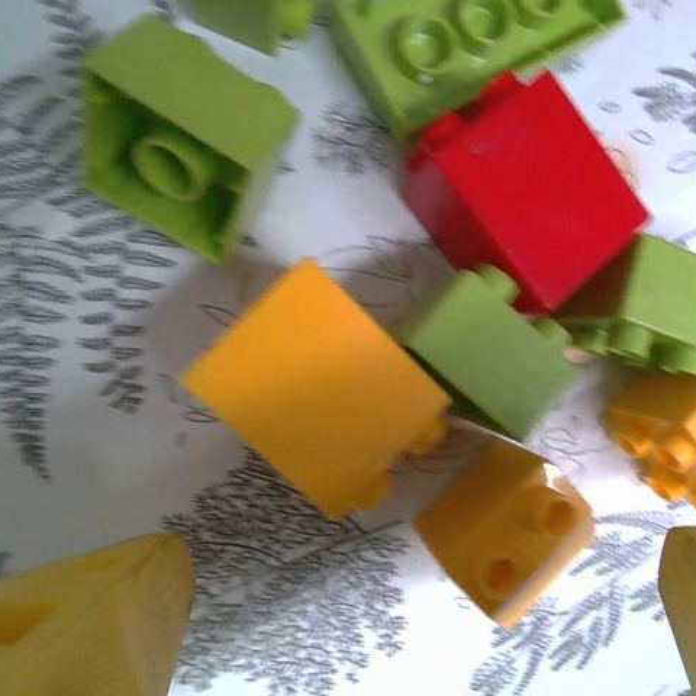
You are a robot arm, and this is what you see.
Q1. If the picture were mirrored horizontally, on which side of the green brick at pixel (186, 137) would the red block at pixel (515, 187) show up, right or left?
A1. left

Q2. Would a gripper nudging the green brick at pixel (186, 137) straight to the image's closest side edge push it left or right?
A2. left

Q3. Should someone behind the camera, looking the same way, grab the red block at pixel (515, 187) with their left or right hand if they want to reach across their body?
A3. left

